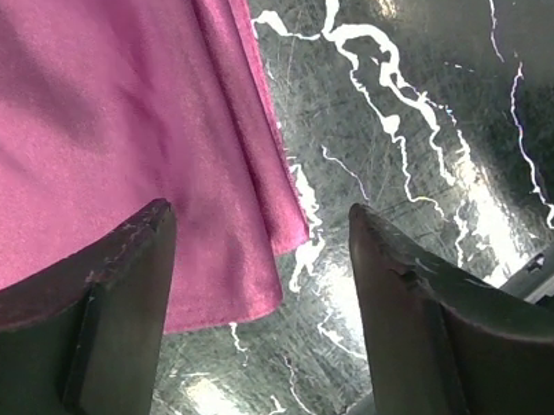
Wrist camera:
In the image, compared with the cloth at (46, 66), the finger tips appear lower.
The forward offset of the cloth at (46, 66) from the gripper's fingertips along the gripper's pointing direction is 2.9cm.
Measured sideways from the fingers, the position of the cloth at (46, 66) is 6.0cm to the left.
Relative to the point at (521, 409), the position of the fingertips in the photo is higher.
